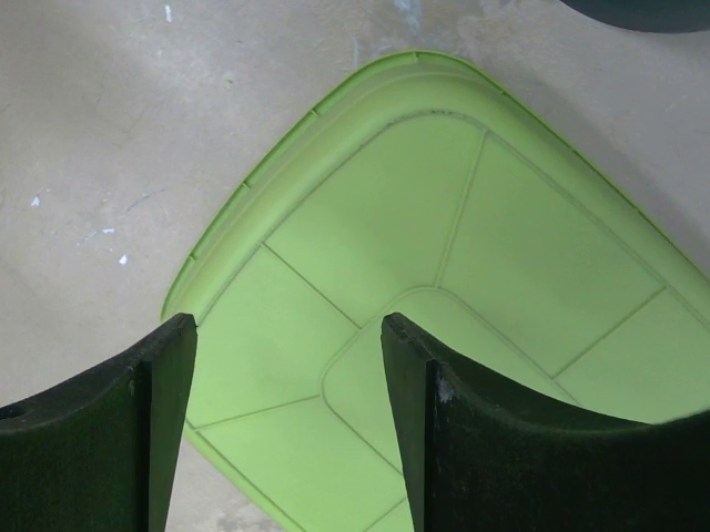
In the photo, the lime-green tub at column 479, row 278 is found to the right of the gripper.
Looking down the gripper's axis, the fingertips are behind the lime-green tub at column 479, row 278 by 2 in.
